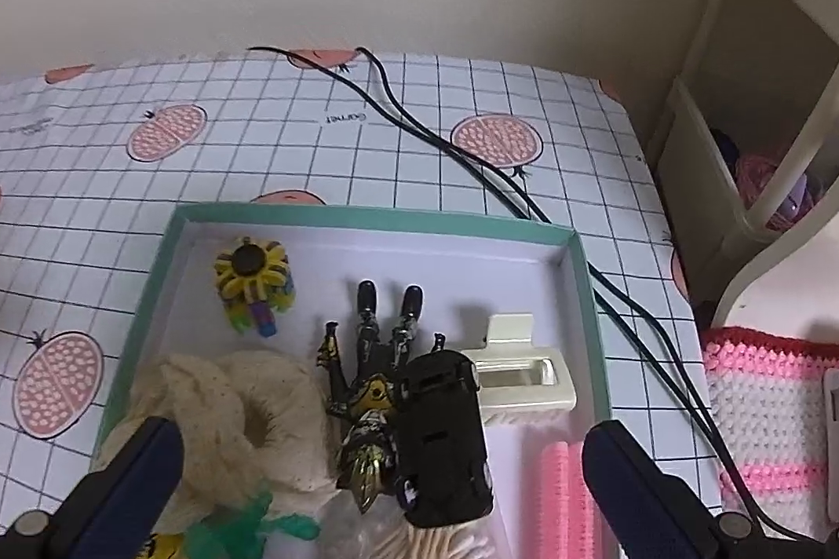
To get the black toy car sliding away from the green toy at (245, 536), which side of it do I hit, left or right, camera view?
left
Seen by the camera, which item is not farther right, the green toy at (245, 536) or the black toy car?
the green toy
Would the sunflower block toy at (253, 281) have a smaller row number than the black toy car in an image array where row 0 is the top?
yes
